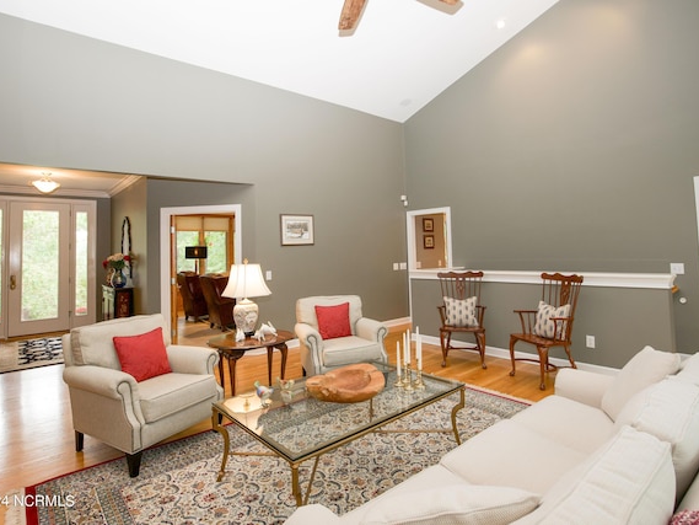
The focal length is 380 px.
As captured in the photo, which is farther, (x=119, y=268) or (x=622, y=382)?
(x=119, y=268)

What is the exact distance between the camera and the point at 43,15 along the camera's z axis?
11.9 feet

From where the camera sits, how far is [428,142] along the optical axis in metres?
6.43

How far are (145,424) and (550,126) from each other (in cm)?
553

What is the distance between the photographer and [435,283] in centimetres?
536

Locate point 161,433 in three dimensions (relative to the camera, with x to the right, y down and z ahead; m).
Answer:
(-1.23, 1.12, 2.54)

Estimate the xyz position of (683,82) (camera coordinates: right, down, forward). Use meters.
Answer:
(3.64, -1.95, 4.09)

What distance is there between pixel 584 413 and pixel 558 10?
5.22 metres

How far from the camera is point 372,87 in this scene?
5731 millimetres

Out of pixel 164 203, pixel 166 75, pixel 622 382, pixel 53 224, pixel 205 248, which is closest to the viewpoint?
pixel 622 382

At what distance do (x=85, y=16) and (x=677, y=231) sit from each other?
21.3ft

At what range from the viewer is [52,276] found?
282 inches

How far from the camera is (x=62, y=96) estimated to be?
3799mm

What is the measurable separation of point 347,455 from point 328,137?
463 cm

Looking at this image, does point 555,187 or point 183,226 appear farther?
point 183,226

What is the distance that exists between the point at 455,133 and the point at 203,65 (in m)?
3.71

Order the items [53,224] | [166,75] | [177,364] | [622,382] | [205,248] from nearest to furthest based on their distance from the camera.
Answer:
1. [622,382]
2. [177,364]
3. [166,75]
4. [53,224]
5. [205,248]

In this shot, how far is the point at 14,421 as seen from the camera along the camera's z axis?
3.28 m

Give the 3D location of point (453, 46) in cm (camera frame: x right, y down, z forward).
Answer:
(144, -298, 524)

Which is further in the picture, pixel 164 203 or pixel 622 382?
pixel 164 203

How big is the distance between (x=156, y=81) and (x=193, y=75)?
44 centimetres

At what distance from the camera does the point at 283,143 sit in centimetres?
538

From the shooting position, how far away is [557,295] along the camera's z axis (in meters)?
4.25
